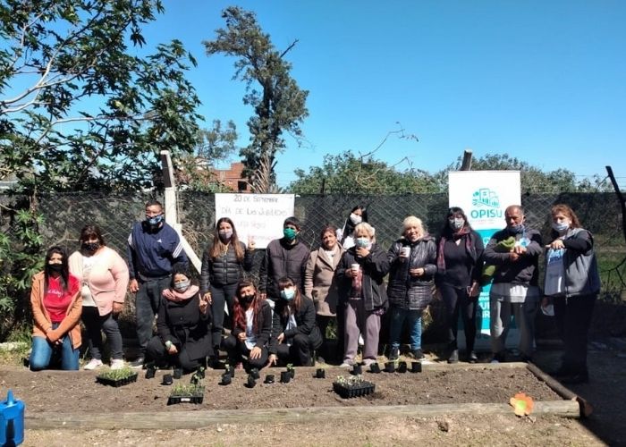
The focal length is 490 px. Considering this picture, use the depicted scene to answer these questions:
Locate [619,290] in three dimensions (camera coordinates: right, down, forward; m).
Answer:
(4.04, 0.89, 6.43)

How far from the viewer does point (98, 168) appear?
6645 mm

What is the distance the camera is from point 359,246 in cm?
511

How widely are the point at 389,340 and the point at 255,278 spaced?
1.81 metres

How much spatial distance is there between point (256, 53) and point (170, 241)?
30.1 m

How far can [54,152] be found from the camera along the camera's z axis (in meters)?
6.36

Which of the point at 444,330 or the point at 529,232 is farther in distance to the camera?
the point at 444,330

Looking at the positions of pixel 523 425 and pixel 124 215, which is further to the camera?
pixel 124 215

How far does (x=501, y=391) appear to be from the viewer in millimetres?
4238

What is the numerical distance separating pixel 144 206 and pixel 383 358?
11.6 feet

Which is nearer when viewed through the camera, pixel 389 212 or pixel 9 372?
pixel 9 372

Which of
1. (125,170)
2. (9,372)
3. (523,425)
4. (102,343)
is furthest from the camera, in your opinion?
(125,170)

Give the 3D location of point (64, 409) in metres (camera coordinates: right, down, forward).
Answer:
(-2.01, 1.51, 3.96)

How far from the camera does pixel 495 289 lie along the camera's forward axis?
5.21m

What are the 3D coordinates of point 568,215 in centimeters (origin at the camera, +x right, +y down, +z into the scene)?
(252, -8, 482)

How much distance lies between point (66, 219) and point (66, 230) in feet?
0.45

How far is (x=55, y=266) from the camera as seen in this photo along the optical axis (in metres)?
5.04

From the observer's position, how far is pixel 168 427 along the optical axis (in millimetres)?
3680

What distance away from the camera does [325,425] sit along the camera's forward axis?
12.2 ft

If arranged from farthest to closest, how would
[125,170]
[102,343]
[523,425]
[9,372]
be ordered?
[125,170], [102,343], [9,372], [523,425]

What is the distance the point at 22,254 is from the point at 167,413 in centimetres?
341

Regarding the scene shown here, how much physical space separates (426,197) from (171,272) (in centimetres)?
324

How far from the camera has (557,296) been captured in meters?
4.93
